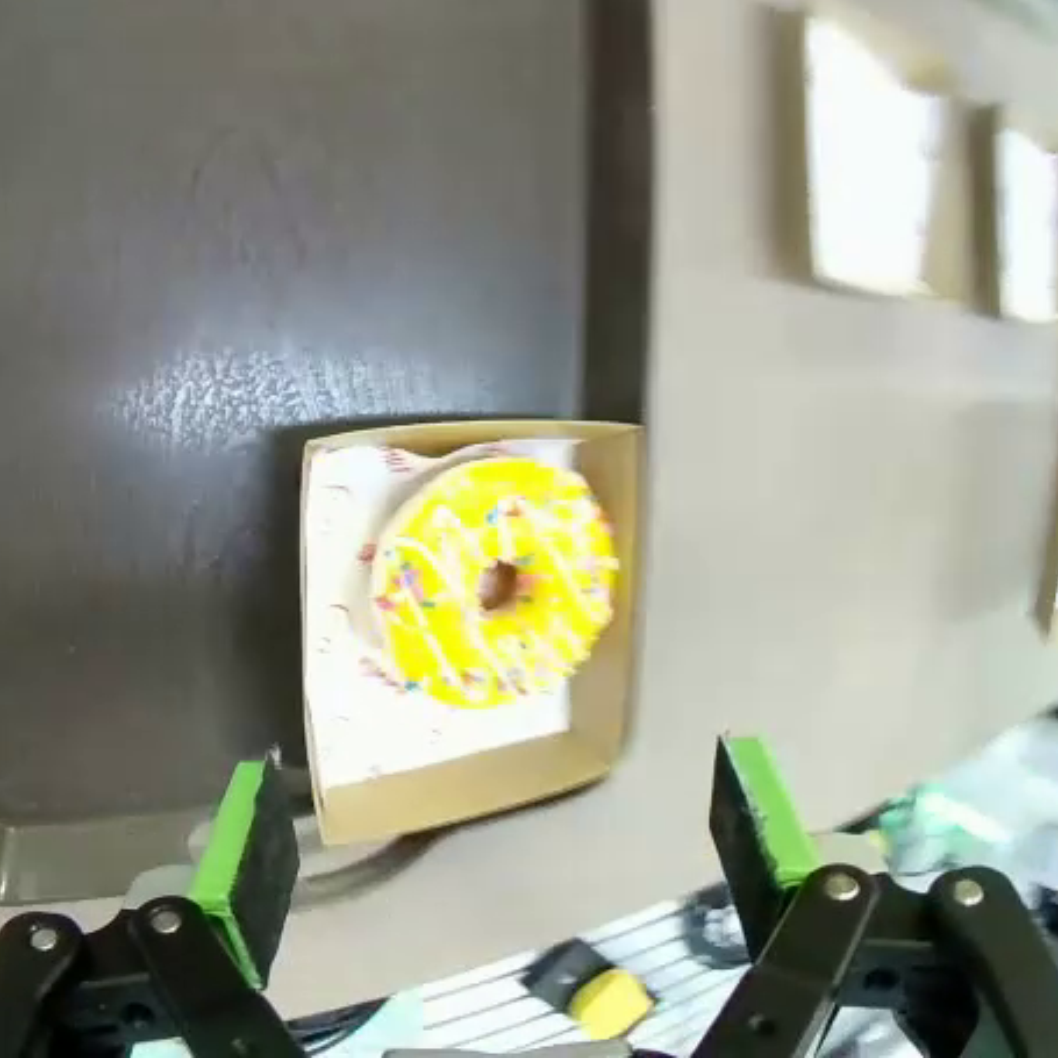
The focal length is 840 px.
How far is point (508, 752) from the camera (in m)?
0.337
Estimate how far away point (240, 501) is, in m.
0.282
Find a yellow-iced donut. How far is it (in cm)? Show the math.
Pixel: (494, 563)
Edges: (462, 465), (527, 693)
Size in the image = √((527 − 462)² + (693 − 465)²) = 237 px
True size ≈ 8.8 cm
Depth = focal length × true size / size in the image = 840 × 8.8 / 237 = 31.2 cm
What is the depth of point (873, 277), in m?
0.415
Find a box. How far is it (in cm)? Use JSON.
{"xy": [852, 196], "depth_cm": 39.8}
